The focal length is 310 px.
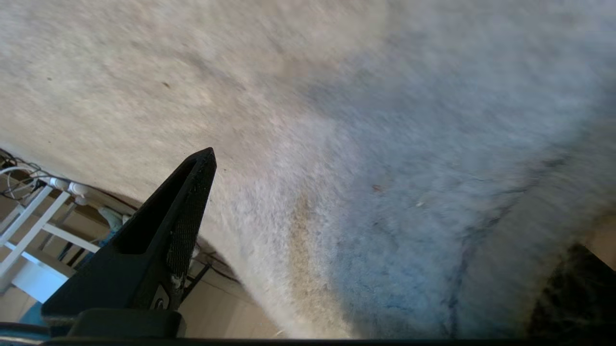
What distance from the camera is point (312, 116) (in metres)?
0.178

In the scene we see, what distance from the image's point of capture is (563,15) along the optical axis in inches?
3.74

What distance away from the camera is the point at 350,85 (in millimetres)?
151

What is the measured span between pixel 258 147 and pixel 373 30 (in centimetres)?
12.8

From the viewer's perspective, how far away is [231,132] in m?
0.227

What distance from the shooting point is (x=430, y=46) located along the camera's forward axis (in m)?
0.119

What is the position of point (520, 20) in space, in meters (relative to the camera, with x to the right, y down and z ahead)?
(0.068, -0.051, 0.101)

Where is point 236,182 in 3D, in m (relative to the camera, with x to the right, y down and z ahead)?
(-0.067, 0.004, 0.285)

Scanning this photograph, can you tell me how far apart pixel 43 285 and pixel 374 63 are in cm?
162.5

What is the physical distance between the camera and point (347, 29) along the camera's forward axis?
12.6 cm

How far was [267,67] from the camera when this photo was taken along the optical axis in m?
0.159

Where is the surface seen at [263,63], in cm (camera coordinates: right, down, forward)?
(-2.3, -5.8, 15.7)

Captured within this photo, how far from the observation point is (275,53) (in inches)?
5.88

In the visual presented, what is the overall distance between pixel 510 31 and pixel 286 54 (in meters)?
0.090

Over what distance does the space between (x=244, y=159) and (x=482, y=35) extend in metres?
0.187

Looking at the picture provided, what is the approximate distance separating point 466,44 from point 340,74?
0.055m

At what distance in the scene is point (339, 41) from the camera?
132 mm
